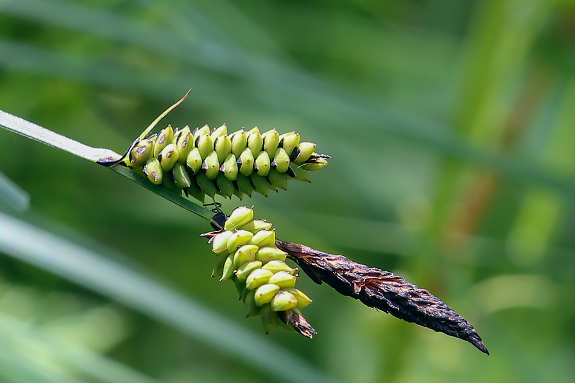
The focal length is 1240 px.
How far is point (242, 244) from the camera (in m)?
0.108
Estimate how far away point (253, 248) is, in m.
0.107
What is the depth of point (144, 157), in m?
0.111
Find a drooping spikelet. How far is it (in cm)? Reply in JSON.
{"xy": [224, 160], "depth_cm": 10.8}
